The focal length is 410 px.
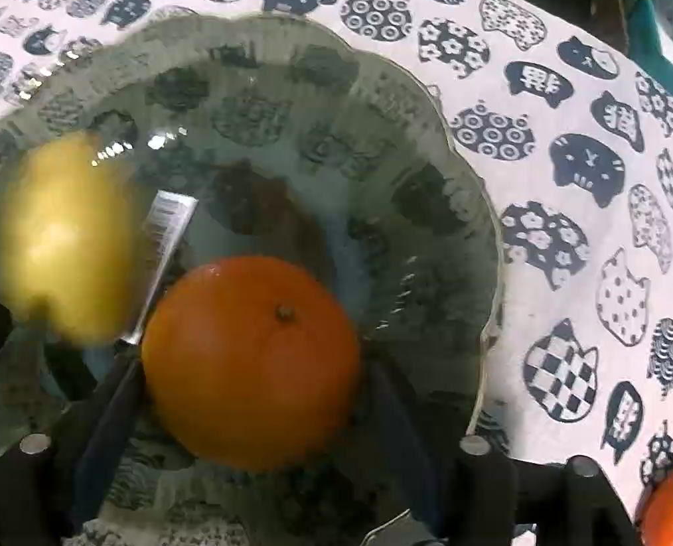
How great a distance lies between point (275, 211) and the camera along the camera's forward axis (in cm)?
17.7

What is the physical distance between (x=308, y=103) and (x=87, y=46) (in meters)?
0.182

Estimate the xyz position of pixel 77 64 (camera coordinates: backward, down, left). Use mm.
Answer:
(-171, -116, 137)

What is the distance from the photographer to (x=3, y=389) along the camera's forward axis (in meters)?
0.140

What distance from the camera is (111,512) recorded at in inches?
5.09

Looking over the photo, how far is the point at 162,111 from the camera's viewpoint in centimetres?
18.8

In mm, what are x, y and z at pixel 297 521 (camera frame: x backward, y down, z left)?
(-132, 92, 10)

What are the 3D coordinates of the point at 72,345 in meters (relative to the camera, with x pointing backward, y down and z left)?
(-0.158, 0.035, 0.119)

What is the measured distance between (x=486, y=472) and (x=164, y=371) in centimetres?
7.8

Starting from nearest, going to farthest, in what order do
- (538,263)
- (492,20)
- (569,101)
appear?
(538,263)
(569,101)
(492,20)

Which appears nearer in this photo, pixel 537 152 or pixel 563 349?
pixel 563 349

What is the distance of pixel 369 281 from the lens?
16.2 centimetres

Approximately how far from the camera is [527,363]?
0.449 ft

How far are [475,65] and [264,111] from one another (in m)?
0.117

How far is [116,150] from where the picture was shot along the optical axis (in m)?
0.186

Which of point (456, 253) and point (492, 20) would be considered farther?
point (492, 20)

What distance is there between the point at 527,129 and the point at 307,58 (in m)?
0.109

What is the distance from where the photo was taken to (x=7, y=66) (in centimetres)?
20.9

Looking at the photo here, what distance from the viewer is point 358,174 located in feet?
0.561

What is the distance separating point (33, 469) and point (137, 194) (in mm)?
153

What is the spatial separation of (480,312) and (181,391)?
4.26 inches

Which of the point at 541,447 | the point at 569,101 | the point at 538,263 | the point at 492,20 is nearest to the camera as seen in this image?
the point at 541,447

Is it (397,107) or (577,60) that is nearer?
(397,107)
